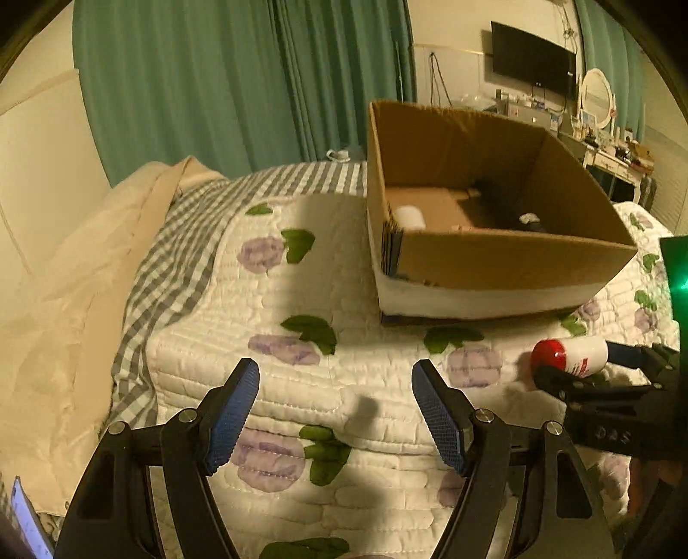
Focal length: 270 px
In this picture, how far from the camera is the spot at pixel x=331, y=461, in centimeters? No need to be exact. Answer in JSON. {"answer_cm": 12}
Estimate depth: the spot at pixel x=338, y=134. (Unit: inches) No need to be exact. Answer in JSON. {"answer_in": 53}
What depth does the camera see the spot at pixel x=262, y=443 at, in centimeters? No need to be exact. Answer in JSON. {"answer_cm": 13}
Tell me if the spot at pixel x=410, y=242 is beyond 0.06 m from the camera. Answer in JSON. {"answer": true}
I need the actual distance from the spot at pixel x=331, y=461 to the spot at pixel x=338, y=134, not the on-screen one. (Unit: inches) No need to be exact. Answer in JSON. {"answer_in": 62}
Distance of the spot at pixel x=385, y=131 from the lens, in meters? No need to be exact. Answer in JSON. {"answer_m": 0.22}
